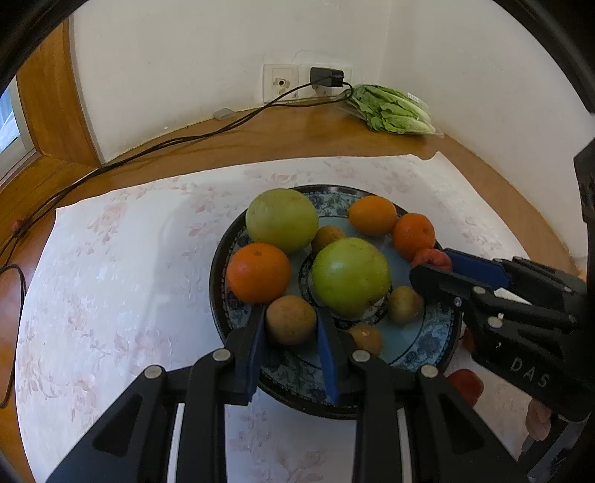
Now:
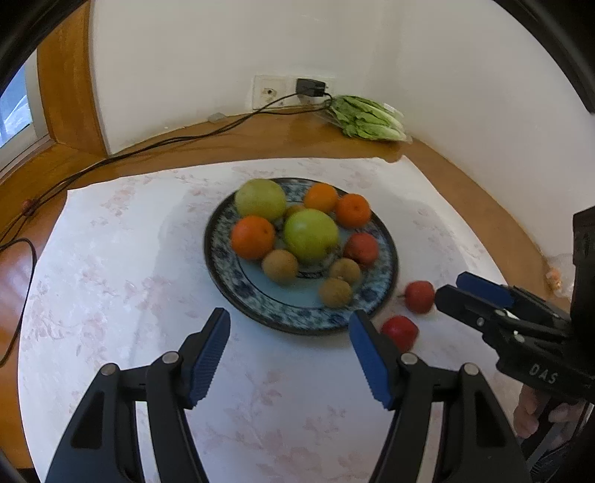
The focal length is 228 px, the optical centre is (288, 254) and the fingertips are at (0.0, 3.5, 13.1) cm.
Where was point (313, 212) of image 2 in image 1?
[354, 244]
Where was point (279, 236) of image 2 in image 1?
[304, 274]
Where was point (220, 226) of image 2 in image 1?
[232, 258]
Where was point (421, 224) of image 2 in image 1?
[471, 236]
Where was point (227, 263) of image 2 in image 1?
[245, 315]
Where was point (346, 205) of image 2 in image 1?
[410, 228]
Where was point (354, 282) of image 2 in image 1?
[407, 326]
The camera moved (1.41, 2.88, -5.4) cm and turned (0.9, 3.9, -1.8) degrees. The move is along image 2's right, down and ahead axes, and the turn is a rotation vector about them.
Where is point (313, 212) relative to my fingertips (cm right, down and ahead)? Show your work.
Same point in image 1: (354, 244)
Lens distortion: small
Without the rotation = (354, 244) rotated by (-0.9, -3.9, 1.8) degrees = (338, 250)
Disparity in y = 250 − 212 = 38 px
Pixels from centre = 250 − 254 = -4 px
Depth = (focal length × move down − pixels from centre × move ahead) / disparity = (228 × 2.88 − (-4) × (-5.4)) / 38 = (656.64 − 21.6) / 38 = 635.04 / 38 = 16.7 cm
Right of the camera = (x − centre x) × depth / focal length = (313 − 288) × 16.7 / 228 = 1.8 cm
Down from the camera = (y − centre y) × depth / focal length = (212 − 254) × 16.7 / 228 = -3.1 cm
Offset = (right, down, depth) − fingertips = (1.8, -3.1, 16.7) − (0.0, 3.5, 13.1) = (1.8, -6.6, 3.6) cm
Between the fingers? no
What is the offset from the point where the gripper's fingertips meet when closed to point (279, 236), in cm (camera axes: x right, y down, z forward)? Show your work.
Same point in image 1: (304, 274)
Lens distortion: small
Without the rotation = (304, 274) rotated by (-0.9, -3.9, 1.8) degrees = (288, 278)
Disparity in y = 278 − 236 = 42 px
Pixels from centre = 278 − 254 = 24 px
Depth = (focal length × move down − pixels from centre × move ahead) / disparity = (228 × 2.88 − 24 × (-5.4)) / 42 = (656.64 − (-129.6)) / 42 = 786.24 / 42 = 18.7 cm
Right of the camera = (x − centre x) × depth / focal length = (279 − 288) × 18.7 / 228 = -0.7 cm
Down from the camera = (y − centre y) × depth / focal length = (236 − 254) × 18.7 / 228 = -1.5 cm
Offset = (right, down, depth) − fingertips = (-0.7, -1.5, 18.7) − (0.0, 3.5, 13.1) = (-0.7, -5.0, 5.6) cm
Between the fingers? no
